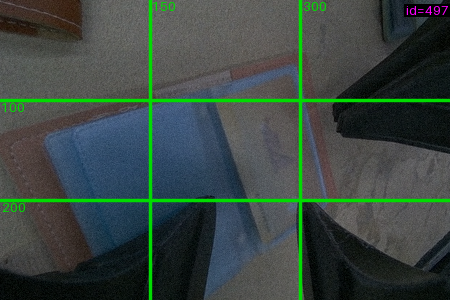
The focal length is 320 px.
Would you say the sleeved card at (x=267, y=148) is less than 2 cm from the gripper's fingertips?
Nope
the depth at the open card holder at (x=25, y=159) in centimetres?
Approximately 11.5 cm
